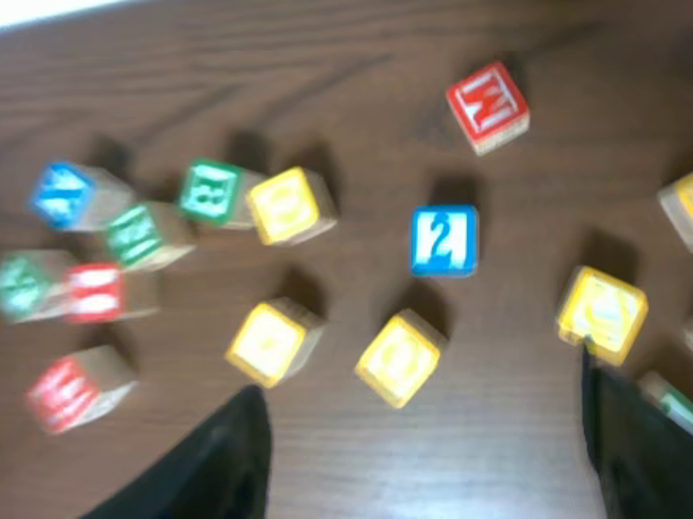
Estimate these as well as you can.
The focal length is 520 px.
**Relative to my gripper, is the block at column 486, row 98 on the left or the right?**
Right.

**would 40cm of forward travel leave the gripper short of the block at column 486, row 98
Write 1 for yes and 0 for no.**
0

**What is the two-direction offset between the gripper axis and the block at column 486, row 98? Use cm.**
Go 3.4cm to the right and 2.7cm up.

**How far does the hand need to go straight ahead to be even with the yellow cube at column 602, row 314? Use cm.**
Roughly 12.2cm ahead of the tips.

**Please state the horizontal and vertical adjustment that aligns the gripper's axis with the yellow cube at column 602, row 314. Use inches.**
Go 3.3in to the right and 2.3in down.

